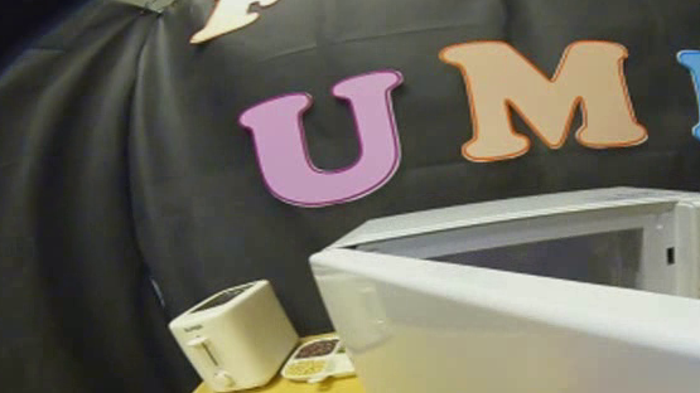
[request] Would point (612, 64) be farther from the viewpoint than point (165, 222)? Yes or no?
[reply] no
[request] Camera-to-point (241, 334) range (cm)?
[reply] 58.2
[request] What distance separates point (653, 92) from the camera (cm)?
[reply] 61.4
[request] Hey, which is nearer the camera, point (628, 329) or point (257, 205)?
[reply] point (628, 329)
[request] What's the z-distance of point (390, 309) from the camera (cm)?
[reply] 23.6
